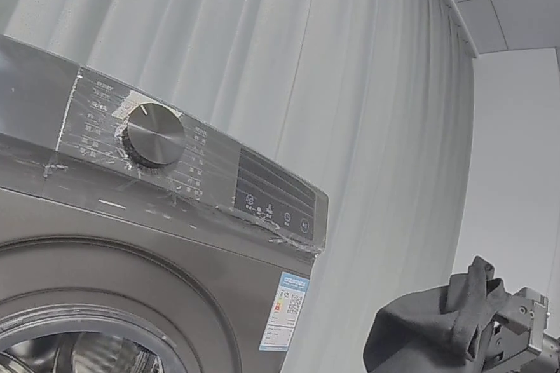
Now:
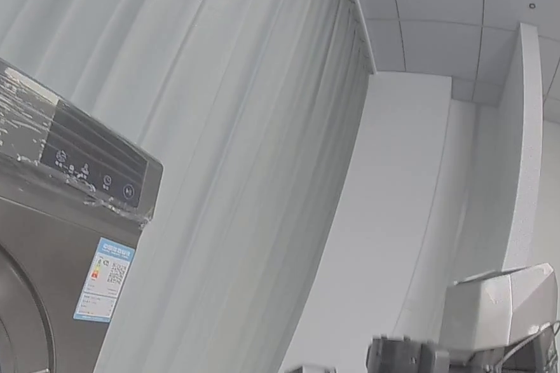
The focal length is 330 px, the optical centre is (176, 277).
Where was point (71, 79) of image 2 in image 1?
[206, 111]
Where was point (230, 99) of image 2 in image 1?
[349, 111]
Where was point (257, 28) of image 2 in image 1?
[360, 35]
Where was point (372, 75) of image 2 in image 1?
[475, 59]
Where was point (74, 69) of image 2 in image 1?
[206, 101]
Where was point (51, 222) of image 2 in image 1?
[243, 262]
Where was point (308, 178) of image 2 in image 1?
[433, 180]
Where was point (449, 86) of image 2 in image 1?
[554, 57]
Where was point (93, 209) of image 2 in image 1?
[276, 245]
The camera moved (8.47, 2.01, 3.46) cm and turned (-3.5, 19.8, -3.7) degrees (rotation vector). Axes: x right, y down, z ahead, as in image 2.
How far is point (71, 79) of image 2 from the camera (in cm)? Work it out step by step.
Match in image 1: (206, 111)
Lens distortion: too large to triangulate
Estimated depth ≈ 70.8 cm
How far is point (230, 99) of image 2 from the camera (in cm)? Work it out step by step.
Match in image 1: (349, 111)
Lens distortion: too large to triangulate
Estimated depth ≈ 113.5 cm
